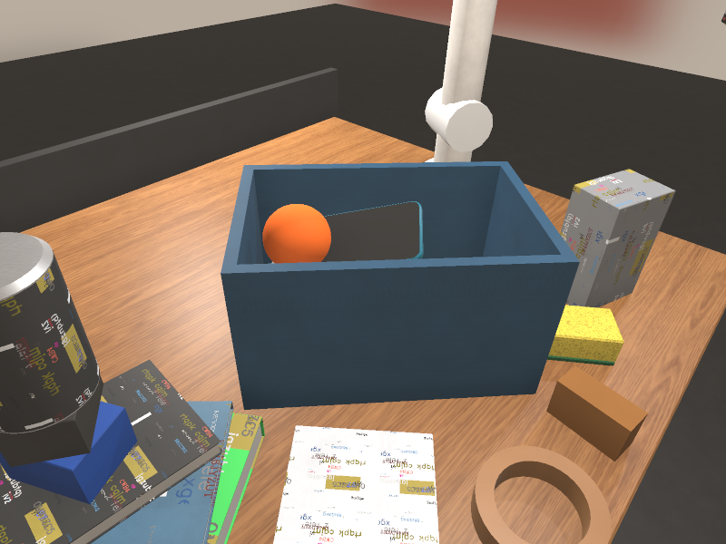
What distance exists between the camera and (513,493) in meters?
0.457

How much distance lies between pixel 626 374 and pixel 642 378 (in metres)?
0.016

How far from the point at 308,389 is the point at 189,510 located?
0.154m

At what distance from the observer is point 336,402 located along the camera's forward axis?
527mm

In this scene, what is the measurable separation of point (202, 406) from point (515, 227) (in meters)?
0.360

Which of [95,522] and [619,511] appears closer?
[95,522]

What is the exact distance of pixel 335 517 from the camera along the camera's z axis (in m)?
0.418

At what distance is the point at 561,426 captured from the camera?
0.516m

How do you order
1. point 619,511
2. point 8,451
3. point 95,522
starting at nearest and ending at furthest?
point 8,451, point 95,522, point 619,511

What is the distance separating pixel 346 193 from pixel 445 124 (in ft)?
0.939

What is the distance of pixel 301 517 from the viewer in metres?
0.417

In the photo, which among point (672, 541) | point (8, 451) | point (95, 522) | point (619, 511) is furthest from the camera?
point (672, 541)

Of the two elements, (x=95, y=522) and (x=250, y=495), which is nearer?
(x=95, y=522)

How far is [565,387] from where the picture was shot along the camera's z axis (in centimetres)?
49.8

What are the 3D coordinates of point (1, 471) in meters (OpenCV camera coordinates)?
(-0.277, 0.153, 0.402)

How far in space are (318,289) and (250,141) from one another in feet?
2.193

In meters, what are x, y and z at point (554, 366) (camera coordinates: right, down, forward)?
(0.212, 0.105, 0.580)

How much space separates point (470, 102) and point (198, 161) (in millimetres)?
491

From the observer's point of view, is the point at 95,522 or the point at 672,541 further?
the point at 672,541

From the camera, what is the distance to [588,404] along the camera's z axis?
48.4 centimetres

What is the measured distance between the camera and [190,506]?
1.310ft

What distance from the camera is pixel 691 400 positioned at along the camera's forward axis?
1461mm

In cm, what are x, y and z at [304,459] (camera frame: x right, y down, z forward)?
(-5.1, 16.4, 45.9)
